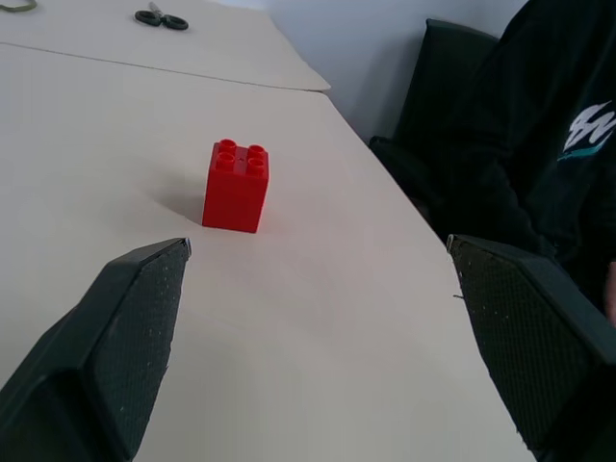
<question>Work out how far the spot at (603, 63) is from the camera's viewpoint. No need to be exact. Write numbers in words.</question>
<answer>six hundred one millimetres</answer>
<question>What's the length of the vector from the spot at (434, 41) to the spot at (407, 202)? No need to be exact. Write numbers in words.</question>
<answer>six hundred seventy-nine millimetres</answer>
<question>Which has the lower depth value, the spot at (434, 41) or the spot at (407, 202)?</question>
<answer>the spot at (407, 202)</answer>
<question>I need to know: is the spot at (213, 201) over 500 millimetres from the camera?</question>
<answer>no</answer>
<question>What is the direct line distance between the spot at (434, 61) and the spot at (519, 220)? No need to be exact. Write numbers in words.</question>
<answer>four hundred thirty millimetres</answer>
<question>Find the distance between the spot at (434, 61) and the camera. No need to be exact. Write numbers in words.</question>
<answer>eight hundred fifty-three millimetres</answer>
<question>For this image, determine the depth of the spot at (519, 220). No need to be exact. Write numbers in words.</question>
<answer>six hundred thirty-nine millimetres</answer>
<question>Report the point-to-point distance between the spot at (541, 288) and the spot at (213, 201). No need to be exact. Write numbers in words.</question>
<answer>one hundred eighty-three millimetres</answer>
